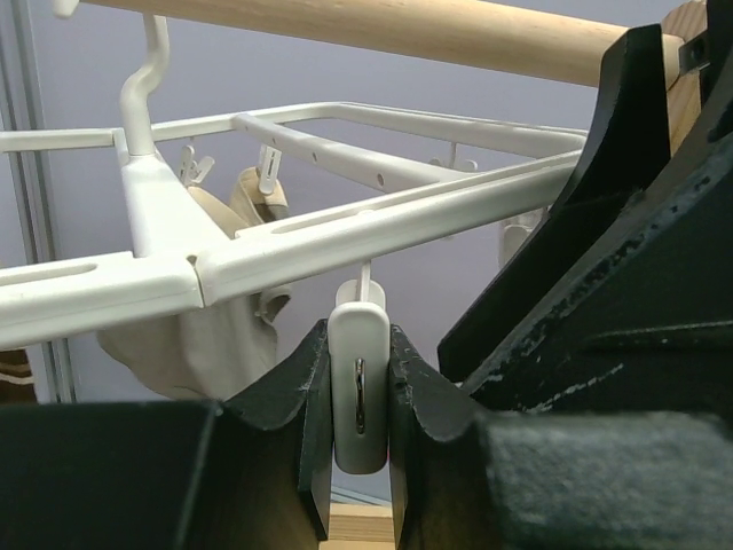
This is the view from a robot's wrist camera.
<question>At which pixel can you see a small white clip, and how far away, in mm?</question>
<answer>[360, 378], 110 mm</answer>
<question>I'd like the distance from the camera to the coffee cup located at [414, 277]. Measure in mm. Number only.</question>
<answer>Not in view.</answer>
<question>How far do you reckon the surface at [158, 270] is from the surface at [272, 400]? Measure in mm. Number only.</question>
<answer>40</answer>
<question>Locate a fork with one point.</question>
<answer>Fork not visible.</answer>
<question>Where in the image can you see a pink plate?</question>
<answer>Pink plate not found.</answer>
